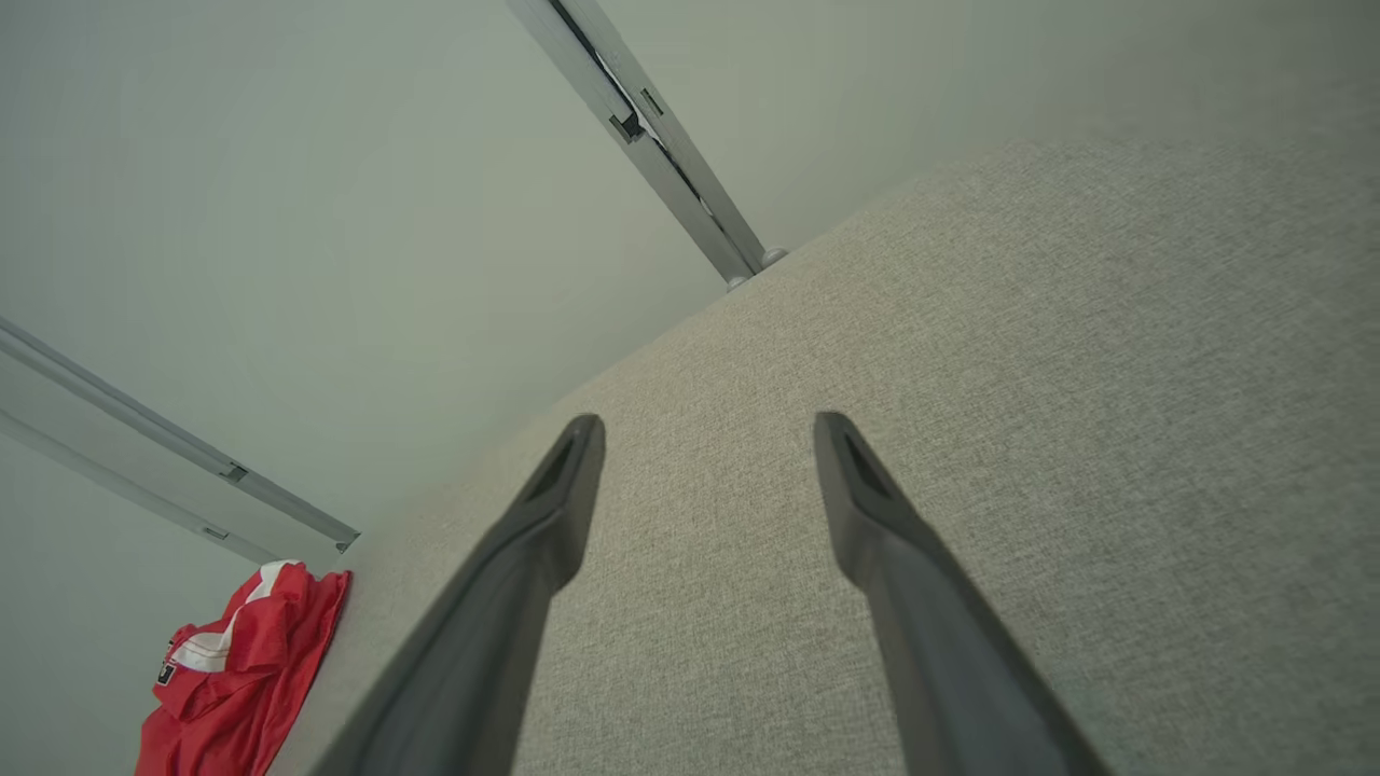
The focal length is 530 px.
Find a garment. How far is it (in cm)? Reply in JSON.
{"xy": [237, 678], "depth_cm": 40.9}
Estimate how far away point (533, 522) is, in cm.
8.1
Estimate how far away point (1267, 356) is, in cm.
16.0
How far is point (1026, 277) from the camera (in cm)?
23.7
